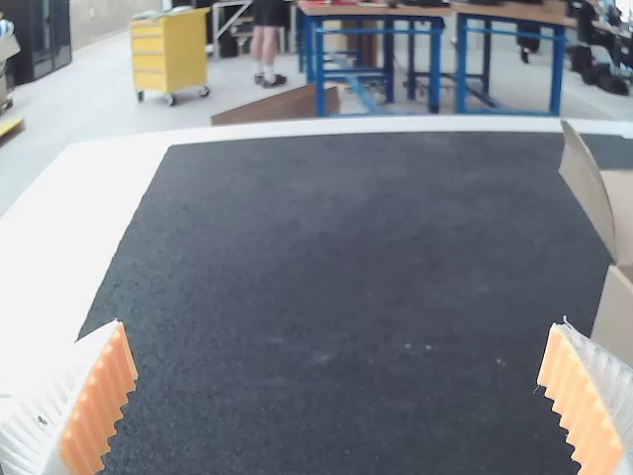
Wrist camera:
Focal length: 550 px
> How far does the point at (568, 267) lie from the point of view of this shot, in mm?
Its depth is about 534 mm.
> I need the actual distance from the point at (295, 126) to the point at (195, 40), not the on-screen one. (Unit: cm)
Around 442.2 cm, point to point.
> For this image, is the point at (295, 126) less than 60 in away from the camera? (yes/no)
Yes.
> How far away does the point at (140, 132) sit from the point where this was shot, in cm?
Roughly 409.1 cm.
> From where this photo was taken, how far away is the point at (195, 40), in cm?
It's roughly 483.4 cm from the lens.
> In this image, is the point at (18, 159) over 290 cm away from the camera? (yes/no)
Yes.
